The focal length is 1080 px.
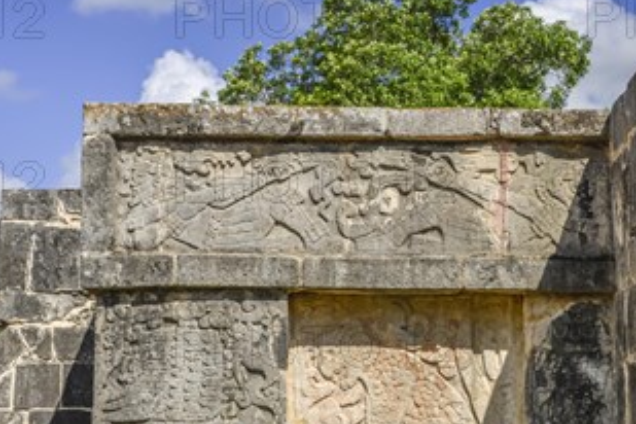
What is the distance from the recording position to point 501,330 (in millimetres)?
4613

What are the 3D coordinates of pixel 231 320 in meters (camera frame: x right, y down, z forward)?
(-0.36, 0.45, 4.50)

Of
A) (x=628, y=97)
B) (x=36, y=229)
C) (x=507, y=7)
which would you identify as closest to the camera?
(x=628, y=97)

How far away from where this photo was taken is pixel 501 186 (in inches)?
180

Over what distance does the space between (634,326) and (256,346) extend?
153cm

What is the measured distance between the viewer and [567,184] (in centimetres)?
458

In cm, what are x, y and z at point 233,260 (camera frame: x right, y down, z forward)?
(-35, 20, 449)

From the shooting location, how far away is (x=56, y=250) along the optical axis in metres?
7.26

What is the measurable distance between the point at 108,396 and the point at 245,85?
51.0 feet

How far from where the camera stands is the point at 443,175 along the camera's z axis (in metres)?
4.56

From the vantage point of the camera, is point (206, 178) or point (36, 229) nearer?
point (206, 178)

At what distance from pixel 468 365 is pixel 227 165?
4.38 feet

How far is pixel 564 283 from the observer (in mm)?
4441

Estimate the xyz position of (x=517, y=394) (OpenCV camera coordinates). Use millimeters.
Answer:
(853, 779, 4564)

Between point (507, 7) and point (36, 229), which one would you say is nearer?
point (36, 229)

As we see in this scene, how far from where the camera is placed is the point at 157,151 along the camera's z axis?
4.62m

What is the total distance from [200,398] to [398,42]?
48.5 ft

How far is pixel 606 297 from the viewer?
4.48 meters

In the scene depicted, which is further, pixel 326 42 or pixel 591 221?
pixel 326 42

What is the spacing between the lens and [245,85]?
64.7ft

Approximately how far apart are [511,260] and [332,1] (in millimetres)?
15730

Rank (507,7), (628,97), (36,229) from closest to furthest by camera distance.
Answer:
(628,97) → (36,229) → (507,7)

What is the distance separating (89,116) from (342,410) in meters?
1.64
